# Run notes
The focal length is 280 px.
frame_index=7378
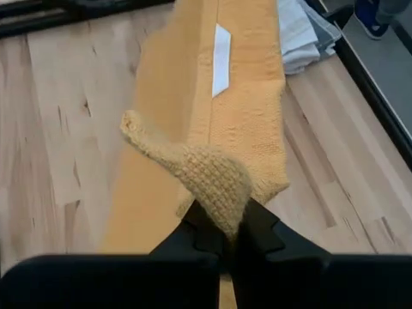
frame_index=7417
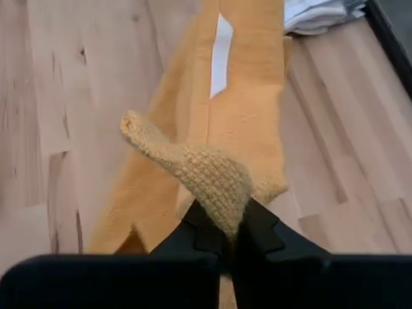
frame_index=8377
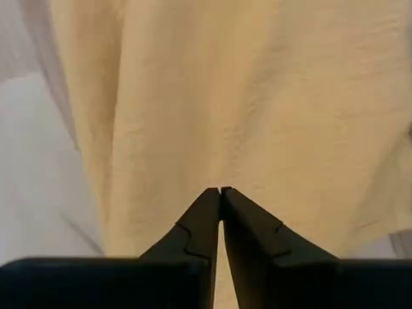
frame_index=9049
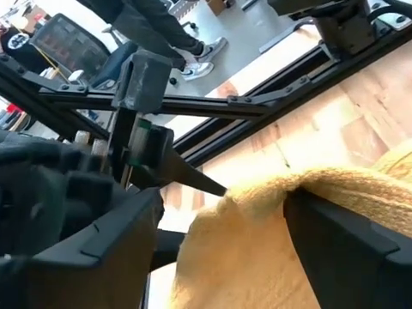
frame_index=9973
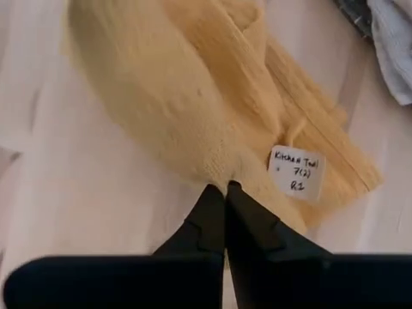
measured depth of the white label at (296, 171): 8.8 in.
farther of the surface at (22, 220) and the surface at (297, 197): The surface at (22, 220).
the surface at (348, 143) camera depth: 9.0 in.
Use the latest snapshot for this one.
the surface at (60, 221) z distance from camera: 10.1 in.
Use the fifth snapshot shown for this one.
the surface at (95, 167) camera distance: 10.0 in.
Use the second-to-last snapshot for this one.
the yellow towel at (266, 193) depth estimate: 3.8 in.
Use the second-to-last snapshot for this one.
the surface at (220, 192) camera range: 7.6 in.
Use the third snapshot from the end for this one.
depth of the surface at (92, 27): 6.6 in.
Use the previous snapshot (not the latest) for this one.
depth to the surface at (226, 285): 4.4 in.
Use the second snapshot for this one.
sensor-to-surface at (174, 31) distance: 20.1 in.
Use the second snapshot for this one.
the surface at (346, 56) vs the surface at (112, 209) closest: The surface at (112, 209).
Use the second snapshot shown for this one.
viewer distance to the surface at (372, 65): 20.6 in.
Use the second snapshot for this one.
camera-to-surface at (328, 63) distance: 20.2 in.
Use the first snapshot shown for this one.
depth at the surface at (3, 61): 21.4 in.
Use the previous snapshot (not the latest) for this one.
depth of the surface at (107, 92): 13.9 in.
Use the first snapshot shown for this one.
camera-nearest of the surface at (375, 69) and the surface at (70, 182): The surface at (70, 182).
